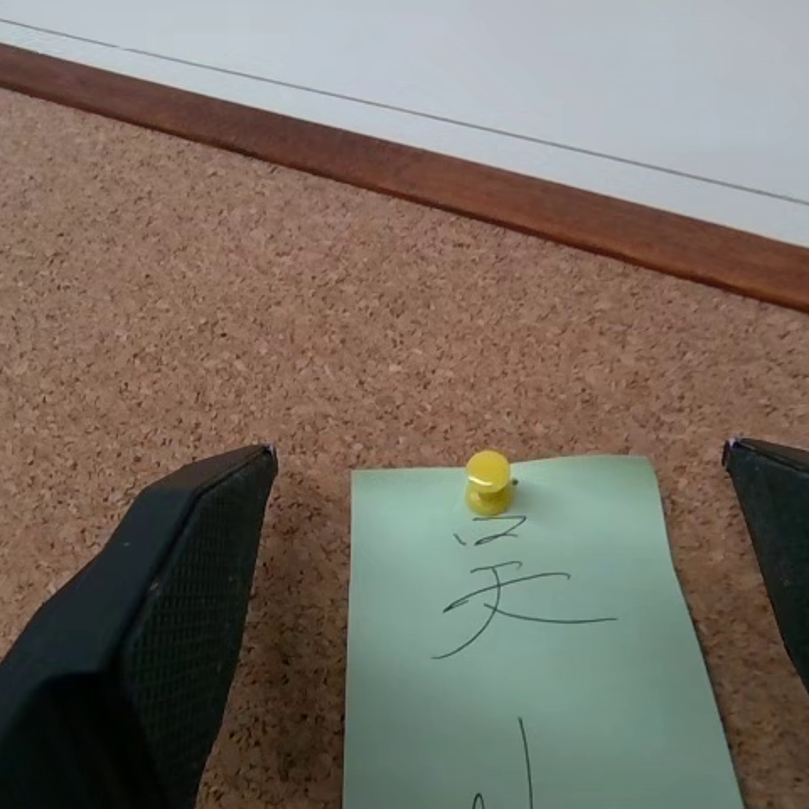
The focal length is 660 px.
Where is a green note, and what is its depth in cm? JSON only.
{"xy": [528, 673], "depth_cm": 9.3}
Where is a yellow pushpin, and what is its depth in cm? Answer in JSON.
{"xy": [489, 487], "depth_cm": 9.9}
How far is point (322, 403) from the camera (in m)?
0.12
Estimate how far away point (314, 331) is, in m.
0.13
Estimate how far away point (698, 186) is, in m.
0.18
